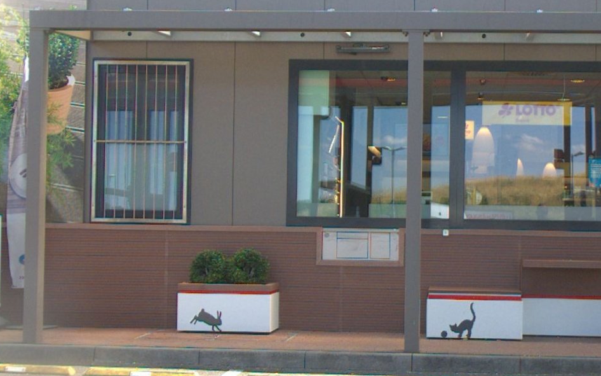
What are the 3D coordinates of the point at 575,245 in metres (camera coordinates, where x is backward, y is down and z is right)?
(-10.89, 0.59, 2.98)

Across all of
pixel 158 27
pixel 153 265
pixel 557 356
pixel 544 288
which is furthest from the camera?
pixel 153 265

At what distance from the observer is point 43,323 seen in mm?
10211

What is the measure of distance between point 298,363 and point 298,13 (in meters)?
3.92

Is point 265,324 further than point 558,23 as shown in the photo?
Yes

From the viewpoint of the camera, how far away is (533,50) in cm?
1109

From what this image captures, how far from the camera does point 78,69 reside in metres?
11.8

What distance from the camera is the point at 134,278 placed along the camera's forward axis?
11647mm

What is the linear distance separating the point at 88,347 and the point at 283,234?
253cm

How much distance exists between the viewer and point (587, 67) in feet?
36.0

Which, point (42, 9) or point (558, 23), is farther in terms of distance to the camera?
point (42, 9)

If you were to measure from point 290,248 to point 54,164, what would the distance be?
2807 mm

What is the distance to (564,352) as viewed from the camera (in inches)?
373

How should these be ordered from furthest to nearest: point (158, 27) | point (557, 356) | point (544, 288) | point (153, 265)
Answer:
point (153, 265) > point (544, 288) > point (158, 27) > point (557, 356)

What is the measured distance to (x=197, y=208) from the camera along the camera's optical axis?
456 inches

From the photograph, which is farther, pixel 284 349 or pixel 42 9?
pixel 42 9

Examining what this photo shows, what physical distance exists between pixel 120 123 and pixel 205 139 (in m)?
0.98

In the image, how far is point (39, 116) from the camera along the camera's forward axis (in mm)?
10216

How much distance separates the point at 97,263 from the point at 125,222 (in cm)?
53

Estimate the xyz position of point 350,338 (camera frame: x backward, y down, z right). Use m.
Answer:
(-10.54, 1.47, 0.51)

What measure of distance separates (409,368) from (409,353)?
211 millimetres

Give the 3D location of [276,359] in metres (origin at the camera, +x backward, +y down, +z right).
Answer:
(-9.66, 1.53, -0.22)

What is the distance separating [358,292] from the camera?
11228 mm
